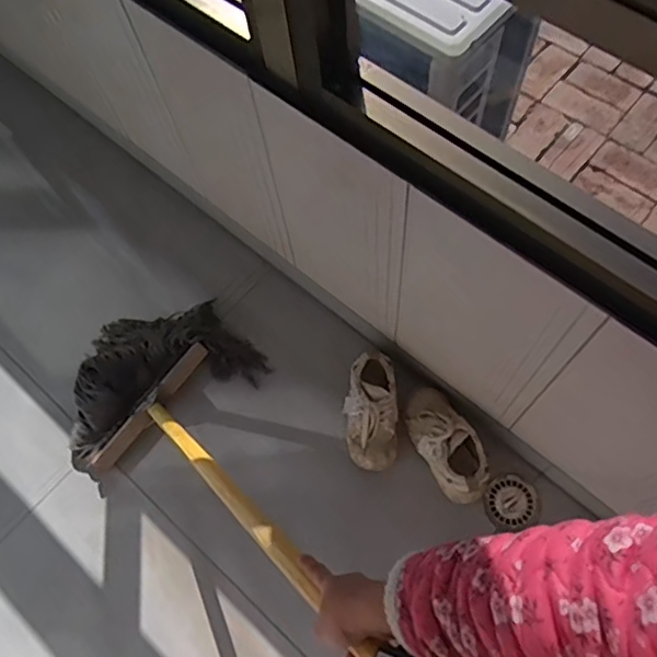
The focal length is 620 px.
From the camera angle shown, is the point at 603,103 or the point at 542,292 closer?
the point at 542,292

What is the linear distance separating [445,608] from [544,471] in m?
1.023

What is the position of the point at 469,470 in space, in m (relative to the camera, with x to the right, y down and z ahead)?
(0.296, 0.298, 1.293)

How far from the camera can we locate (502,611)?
379 millimetres

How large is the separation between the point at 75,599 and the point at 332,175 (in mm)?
1064

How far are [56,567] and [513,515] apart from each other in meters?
1.017

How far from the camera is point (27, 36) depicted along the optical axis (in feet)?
5.327

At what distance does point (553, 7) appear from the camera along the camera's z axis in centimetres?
51.9

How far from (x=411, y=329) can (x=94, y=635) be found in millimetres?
930

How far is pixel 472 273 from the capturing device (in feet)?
2.994

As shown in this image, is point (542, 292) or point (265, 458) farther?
point (265, 458)

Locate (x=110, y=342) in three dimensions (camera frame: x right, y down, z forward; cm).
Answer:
(-55.0, 3.4, 154.9)

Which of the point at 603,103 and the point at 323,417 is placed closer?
the point at 323,417

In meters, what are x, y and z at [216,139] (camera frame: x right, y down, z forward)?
(-0.271, -0.456, 1.486)

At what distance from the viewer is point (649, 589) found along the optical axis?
300 mm

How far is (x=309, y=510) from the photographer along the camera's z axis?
1458mm

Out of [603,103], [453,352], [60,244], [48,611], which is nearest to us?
[453,352]

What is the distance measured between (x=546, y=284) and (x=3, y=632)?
52.73 inches

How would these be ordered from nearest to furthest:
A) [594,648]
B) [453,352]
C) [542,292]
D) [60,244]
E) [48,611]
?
[594,648] → [542,292] → [453,352] → [48,611] → [60,244]

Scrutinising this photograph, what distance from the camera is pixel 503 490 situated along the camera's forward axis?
4.446 feet

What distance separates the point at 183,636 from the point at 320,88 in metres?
1.114

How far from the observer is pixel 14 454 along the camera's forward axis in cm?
146.7

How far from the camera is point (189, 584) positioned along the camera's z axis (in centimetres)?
133.7
